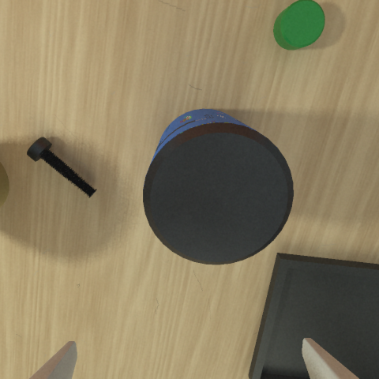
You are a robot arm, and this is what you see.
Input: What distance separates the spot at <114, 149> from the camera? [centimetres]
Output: 25.8 centimetres
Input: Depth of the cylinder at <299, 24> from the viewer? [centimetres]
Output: 21.6 centimetres
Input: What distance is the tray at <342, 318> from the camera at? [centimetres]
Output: 30.8 centimetres
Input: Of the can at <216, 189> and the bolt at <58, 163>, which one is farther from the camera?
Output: The bolt
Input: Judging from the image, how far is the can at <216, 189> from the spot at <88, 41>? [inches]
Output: 6.3 inches
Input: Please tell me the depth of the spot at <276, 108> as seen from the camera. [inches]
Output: 9.9 inches
